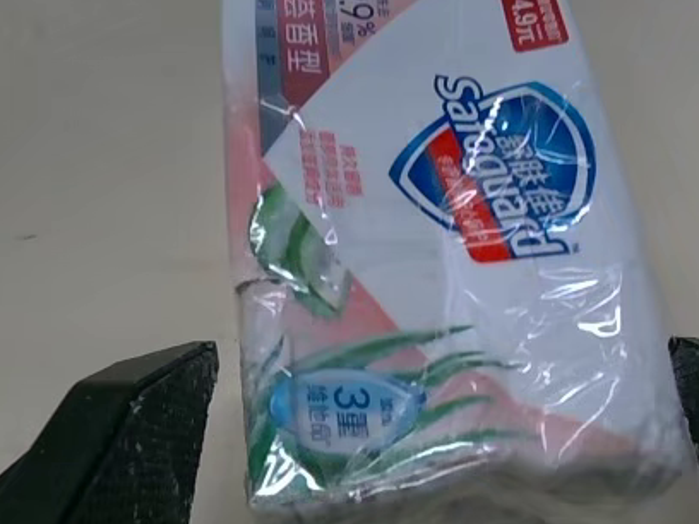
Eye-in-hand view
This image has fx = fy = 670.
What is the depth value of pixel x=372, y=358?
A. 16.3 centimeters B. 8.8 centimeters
B
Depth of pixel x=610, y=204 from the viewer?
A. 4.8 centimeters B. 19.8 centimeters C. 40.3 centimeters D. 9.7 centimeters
D
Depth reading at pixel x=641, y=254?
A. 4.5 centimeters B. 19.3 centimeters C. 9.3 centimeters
C
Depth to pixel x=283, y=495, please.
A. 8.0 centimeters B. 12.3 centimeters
A
